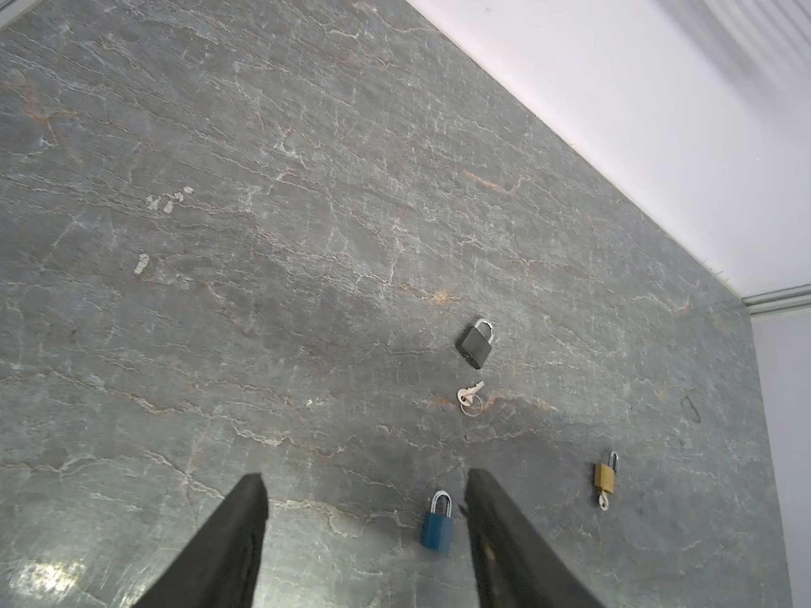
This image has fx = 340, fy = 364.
Which side of the frame, left or right, would you cut away to lose the brass padlock @ (x=604, y=471) while keeping the blue padlock @ (x=436, y=528)? -> right
Which way, right or left in the camera view, would the brass padlock @ (x=604, y=471) need to slide to close the horizontal gap with the blue padlock @ (x=436, y=528)? -> left
